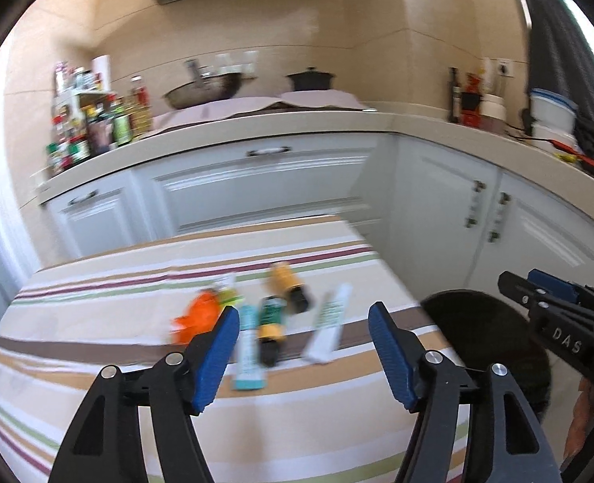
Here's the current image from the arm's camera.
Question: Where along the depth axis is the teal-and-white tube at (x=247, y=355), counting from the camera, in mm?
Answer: The depth is 194 mm.

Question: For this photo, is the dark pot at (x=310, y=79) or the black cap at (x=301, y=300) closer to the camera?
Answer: The black cap is nearer.

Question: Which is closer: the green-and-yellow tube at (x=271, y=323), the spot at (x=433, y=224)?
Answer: Looks like the green-and-yellow tube at (x=271, y=323).

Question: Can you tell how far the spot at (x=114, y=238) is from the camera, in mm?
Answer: 622 mm from the camera.

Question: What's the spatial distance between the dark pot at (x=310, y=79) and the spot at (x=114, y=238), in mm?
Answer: I'd say 892 mm.

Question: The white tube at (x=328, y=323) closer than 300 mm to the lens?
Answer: Yes

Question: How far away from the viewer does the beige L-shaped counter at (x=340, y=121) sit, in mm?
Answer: It's roughly 633 mm from the lens.

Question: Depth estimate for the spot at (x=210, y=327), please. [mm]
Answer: About 201 mm from the camera.

